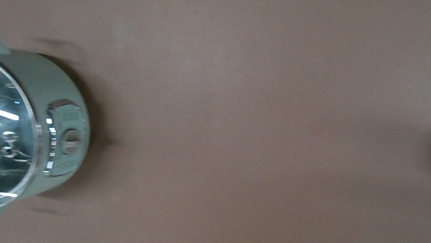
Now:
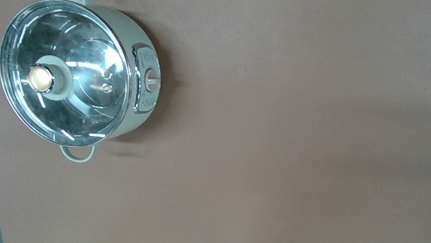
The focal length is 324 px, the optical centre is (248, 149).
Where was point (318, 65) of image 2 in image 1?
[262, 139]
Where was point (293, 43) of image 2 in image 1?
[236, 113]
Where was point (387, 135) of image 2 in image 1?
[331, 221]
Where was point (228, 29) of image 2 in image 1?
[168, 90]
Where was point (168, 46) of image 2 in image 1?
[102, 100]
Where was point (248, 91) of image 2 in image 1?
[186, 158]
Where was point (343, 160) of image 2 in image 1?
[283, 242]
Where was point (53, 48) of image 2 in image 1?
out of view
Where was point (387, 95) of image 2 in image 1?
[333, 178]
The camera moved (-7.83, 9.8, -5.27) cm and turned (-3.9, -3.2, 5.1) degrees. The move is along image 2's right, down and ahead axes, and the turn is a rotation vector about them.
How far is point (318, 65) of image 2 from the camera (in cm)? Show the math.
Same point in image 1: (262, 139)
Lens distortion: small
Corrected for the turn = (262, 139) rotated by (3.9, 3.2, -5.1) degrees = (278, 115)
Parallax in y = 115 - 65 = 50 px
Pixels from centre = 115 - 149 = -34 px
Depth = (focal length × move down - pixels from centre × move ahead) / parallax = (324 × 9.8 - (-34) × (-5.27)) / 50 = (3175.2 - 179.18) / 50 = 2996.02 / 50 = 59.9 cm
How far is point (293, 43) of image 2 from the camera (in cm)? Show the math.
Same point in image 1: (236, 113)
Lens distortion: small
Corrected for the turn = (236, 113) rotated by (3.9, 3.2, -5.1) degrees = (250, 91)
Parallax in y = 91 - 43 = 48 px
Pixels from centre = 91 - 149 = -58 px
Depth = (focal length × move down - pixels from centre × move ahead) / parallax = (324 × 9.8 - (-58) × (-5.27)) / 48 = (3175.2 - 305.66) / 48 = 2869.54 / 48 = 59.8 cm
